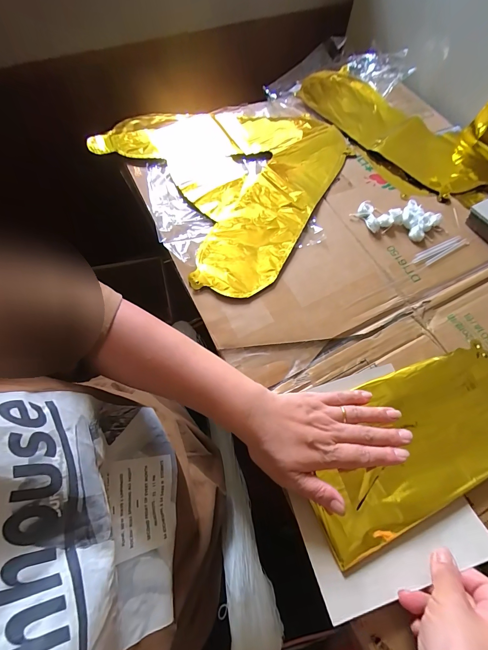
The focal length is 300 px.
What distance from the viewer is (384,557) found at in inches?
10.97

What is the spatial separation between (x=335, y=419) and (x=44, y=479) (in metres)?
0.25

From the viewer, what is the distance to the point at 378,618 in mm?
268

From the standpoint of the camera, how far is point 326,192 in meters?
0.48

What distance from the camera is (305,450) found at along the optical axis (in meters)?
0.28

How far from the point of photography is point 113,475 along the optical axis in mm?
304

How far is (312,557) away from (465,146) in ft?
2.45

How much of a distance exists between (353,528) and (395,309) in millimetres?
256

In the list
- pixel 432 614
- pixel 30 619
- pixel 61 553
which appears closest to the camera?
pixel 30 619

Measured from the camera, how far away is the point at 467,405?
1.077 feet

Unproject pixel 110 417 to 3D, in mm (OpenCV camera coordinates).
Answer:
(-140, 97, 317)

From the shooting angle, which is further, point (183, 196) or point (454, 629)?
point (183, 196)

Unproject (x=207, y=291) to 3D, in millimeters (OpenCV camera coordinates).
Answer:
(-47, -44, 395)

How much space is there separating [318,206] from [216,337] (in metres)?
0.26

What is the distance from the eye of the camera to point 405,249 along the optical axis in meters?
0.44

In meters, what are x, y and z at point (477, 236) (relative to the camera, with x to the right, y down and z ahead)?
(0.355, -0.134, 0.459)

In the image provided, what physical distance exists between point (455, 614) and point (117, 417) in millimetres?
328

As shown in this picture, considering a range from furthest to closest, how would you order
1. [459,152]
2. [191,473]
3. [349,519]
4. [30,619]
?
[459,152], [191,473], [349,519], [30,619]

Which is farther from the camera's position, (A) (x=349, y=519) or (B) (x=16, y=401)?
(A) (x=349, y=519)

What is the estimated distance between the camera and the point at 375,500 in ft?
0.96

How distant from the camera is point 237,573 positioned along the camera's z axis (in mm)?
420

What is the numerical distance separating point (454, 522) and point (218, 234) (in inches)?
16.56

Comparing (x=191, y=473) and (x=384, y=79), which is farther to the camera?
(x=384, y=79)
